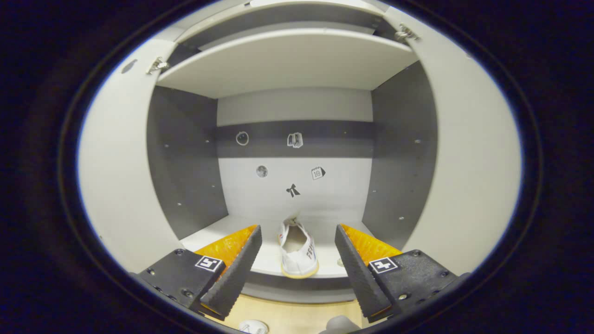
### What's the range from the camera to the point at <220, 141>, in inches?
The camera is 17.5 in from the point at <220, 141>.

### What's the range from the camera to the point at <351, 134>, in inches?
The camera is 15.7 in from the point at <351, 134>.

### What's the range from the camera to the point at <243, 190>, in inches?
The camera is 18.8 in from the point at <243, 190>.

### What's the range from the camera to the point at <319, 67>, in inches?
The camera is 9.6 in from the point at <319, 67>.

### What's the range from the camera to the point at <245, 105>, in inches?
The camera is 16.2 in from the point at <245, 105>.

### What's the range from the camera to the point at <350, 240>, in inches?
The camera is 4.3 in from the point at <350, 240>.

